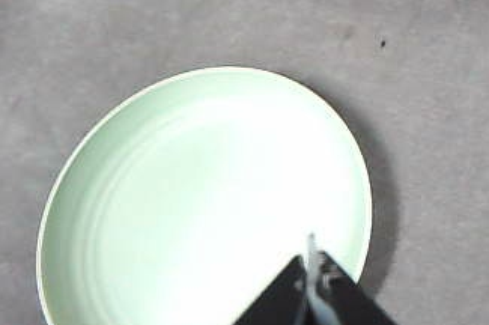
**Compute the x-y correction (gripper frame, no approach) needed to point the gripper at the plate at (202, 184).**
Left by 67 millimeters, down by 102 millimeters

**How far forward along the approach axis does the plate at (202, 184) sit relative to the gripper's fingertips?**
260 millimeters

